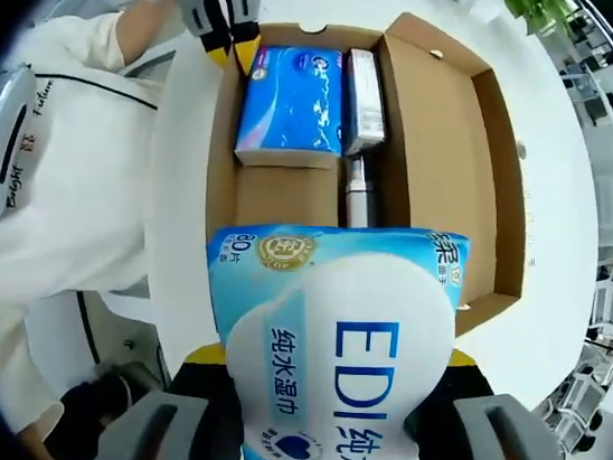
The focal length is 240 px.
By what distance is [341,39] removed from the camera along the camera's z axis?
19.3 centimetres

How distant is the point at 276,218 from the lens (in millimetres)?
252

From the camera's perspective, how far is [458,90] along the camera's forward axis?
0.203 metres

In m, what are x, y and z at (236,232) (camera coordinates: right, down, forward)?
(-0.026, 0.001, 0.086)

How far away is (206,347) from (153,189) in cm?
24.5

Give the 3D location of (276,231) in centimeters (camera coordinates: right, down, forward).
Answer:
(-1.1, 0.0, 8.5)

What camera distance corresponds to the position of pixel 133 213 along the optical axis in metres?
0.248

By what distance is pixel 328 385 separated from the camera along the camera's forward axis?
2.36 inches

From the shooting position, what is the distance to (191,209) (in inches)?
9.95

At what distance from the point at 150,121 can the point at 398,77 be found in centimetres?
31.5

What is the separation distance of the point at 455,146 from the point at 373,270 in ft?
0.681

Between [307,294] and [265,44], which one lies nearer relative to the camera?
[307,294]

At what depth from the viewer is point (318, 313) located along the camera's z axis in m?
0.063

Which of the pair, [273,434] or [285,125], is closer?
[273,434]

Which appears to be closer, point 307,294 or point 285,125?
point 307,294

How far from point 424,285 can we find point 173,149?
12.00 inches

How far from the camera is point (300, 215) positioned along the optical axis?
0.254 m

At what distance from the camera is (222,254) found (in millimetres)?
79

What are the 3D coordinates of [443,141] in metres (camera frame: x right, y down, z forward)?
(0.129, -0.086, 0.186)

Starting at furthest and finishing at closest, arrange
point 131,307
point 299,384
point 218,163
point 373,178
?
point 131,307 > point 373,178 > point 218,163 > point 299,384

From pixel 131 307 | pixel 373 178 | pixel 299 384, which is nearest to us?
pixel 299 384

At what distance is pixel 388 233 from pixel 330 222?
0.179m

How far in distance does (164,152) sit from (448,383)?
33.8 centimetres
